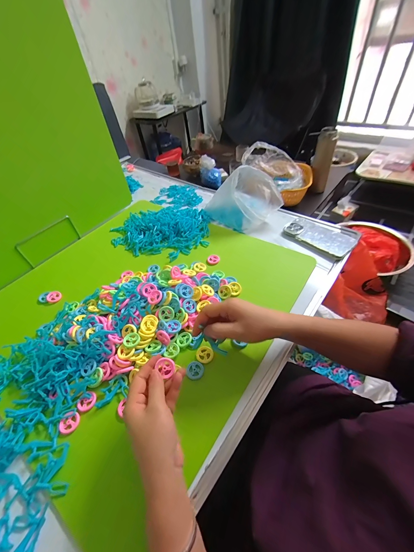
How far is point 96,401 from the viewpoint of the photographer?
1.219 ft

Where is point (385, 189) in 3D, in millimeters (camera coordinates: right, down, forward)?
(983, -473, 1324)

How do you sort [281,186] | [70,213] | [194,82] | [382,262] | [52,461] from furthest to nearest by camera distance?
[194,82] → [382,262] → [281,186] → [70,213] → [52,461]

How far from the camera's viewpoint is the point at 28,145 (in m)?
0.576

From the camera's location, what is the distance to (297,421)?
403 mm

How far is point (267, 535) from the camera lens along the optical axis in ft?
0.885

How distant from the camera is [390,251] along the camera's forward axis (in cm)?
103.3

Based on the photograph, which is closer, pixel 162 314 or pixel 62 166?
pixel 162 314

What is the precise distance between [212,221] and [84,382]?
499mm

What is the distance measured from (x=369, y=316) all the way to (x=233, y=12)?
6.272 feet

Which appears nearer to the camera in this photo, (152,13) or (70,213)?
(70,213)

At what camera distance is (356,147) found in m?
1.409

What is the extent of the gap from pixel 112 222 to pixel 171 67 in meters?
1.438

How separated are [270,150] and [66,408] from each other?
38.86 inches

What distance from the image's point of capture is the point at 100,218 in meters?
0.751

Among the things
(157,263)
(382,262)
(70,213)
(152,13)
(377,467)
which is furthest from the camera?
(152,13)

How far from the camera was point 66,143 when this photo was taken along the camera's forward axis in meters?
0.594

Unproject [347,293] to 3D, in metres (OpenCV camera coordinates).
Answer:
(0.506, 0.066, 0.865)

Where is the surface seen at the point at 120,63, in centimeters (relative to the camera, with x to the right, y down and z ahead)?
(-49.0, -119.3, 132.0)

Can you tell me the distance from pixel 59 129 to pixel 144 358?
583mm

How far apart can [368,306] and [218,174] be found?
759 mm

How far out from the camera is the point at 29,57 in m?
0.463

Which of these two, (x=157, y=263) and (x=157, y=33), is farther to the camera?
(x=157, y=33)
